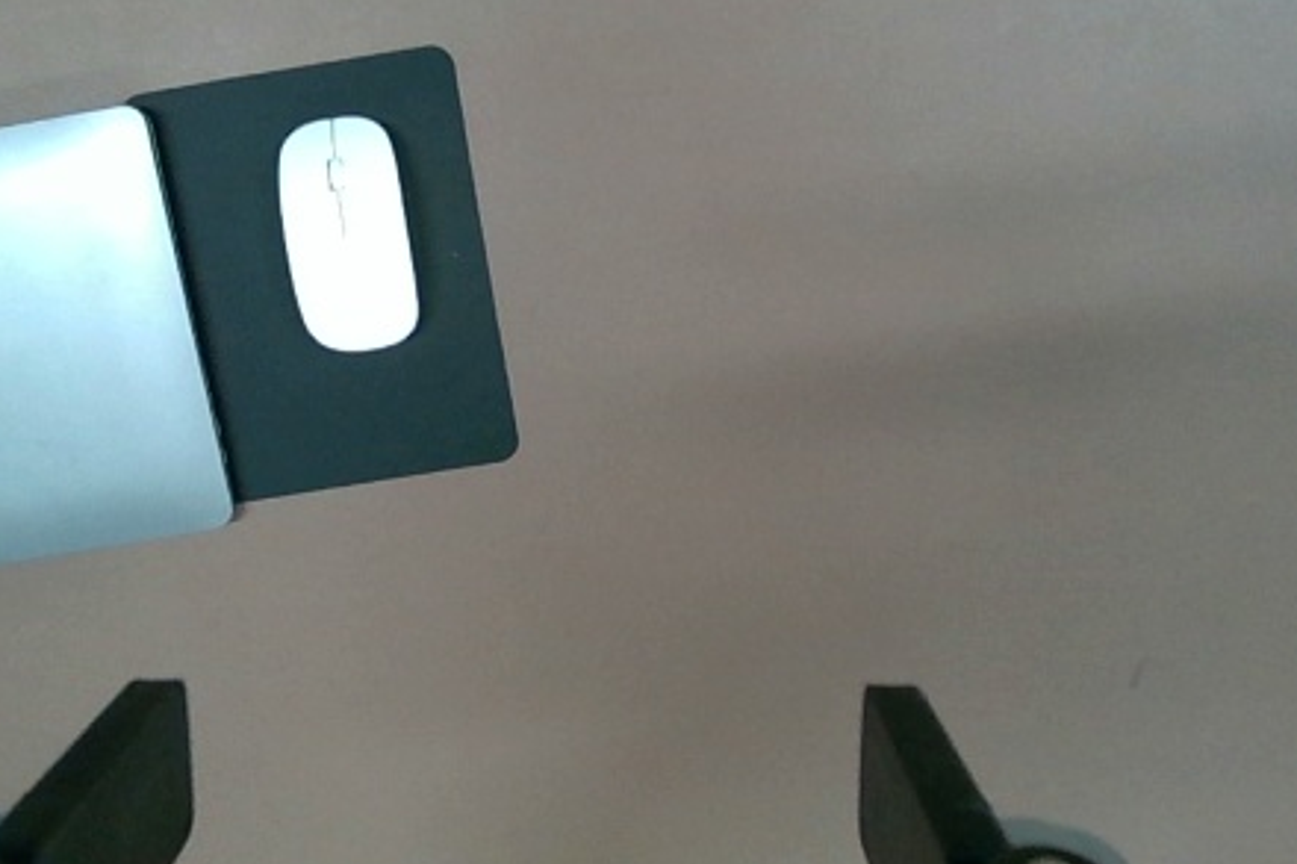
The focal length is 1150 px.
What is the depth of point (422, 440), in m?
0.58
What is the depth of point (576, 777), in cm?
60.8
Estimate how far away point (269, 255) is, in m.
0.56
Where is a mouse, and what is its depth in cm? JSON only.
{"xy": [352, 234], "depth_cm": 55.4}
